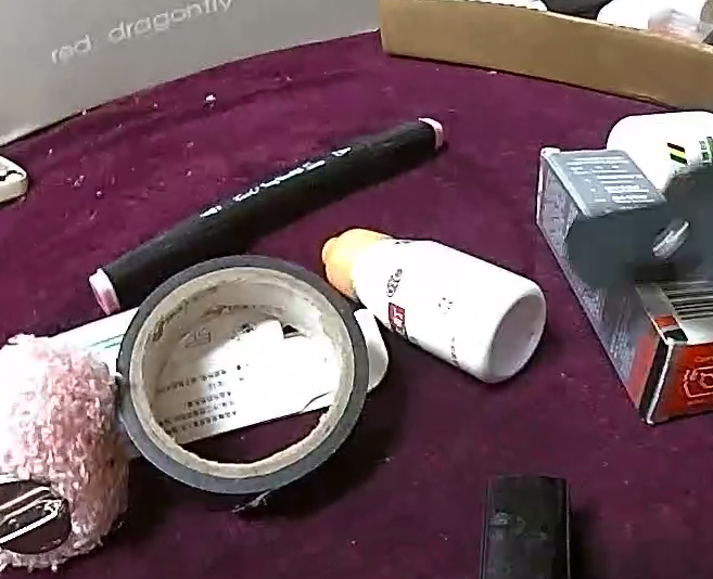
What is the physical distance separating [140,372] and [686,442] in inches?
5.08

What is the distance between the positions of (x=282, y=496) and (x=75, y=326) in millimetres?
108

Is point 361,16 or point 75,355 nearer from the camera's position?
point 75,355

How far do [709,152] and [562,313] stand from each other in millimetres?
86

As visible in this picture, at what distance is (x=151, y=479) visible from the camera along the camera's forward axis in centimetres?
15.6

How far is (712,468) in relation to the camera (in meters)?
0.135

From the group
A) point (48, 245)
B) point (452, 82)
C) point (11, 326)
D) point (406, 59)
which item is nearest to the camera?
point (11, 326)

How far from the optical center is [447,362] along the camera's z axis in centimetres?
17.3

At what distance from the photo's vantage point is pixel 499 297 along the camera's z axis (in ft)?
0.502

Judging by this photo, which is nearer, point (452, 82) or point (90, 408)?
point (90, 408)

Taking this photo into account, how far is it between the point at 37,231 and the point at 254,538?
19.7cm

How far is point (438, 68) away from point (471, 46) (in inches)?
0.87

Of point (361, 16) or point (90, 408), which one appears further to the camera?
point (361, 16)

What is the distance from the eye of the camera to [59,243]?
0.259m

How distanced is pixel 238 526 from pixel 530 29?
271 millimetres

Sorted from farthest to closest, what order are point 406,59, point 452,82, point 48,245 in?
point 406,59
point 452,82
point 48,245

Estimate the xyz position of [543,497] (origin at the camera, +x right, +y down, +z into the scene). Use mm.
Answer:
(35, 39, 116)

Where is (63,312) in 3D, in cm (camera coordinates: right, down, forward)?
(-10.4, 0.3, 22.0)

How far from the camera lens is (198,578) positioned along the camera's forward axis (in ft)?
0.437

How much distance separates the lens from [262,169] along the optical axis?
275 mm

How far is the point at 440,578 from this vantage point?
12.5 centimetres

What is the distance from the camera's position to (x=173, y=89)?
0.370 m

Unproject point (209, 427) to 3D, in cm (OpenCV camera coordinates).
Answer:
(-3.8, 3.3, 16.4)
